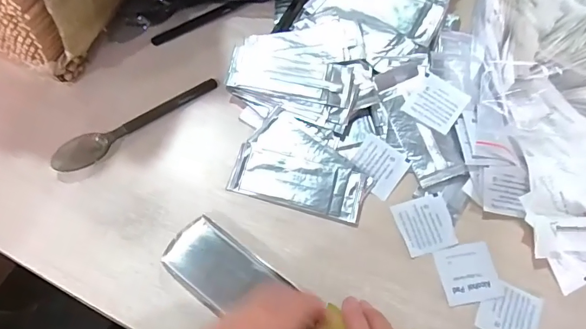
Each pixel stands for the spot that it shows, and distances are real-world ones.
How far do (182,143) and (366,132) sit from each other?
17.9 centimetres

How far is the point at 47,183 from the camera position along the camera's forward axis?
1.223ft

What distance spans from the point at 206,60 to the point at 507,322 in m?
0.375

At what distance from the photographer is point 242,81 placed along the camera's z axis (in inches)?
16.10

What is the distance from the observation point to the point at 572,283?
1.206 feet

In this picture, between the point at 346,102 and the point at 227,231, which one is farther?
the point at 346,102

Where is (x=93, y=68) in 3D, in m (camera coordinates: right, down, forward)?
(-0.203, -0.097, 0.423)

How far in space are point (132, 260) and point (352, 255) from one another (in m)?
0.189

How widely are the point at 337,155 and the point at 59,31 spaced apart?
0.265 meters

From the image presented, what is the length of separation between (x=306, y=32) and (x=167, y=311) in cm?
30.4

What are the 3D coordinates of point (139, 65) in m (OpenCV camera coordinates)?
(-0.159, -0.103, 0.430)

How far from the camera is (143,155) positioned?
1.279 feet

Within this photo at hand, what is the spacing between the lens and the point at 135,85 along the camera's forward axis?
1.372 ft

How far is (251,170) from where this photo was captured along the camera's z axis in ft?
1.274

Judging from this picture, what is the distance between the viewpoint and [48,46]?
361 mm

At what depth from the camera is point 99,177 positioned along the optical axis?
0.377m

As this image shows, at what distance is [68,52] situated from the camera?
37.5 cm

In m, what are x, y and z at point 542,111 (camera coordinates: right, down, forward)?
(0.231, -0.049, 0.385)

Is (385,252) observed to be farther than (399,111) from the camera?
No

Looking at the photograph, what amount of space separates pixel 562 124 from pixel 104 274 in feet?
1.403
